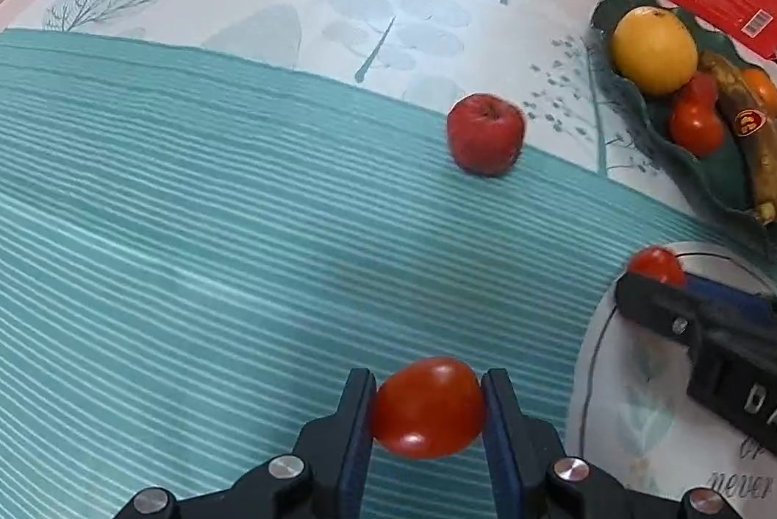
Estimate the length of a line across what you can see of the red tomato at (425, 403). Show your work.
True size ≈ 2.5 cm
Edges: (417, 361), (436, 457)
Size in pixels = √((436 - 417)² + (457 - 361)²) = 98 px
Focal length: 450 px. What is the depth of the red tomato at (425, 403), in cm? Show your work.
Depth = focal length × true size / size in pixels = 450 × 2.5 / 98 = 11.5 cm
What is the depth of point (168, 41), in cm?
19.2
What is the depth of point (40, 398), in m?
0.111
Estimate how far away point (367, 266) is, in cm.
16.0
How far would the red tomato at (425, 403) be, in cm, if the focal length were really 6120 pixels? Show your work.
Depth = focal length × true size / size in pixels = 6120 × 2.5 / 98 = 156.1 cm
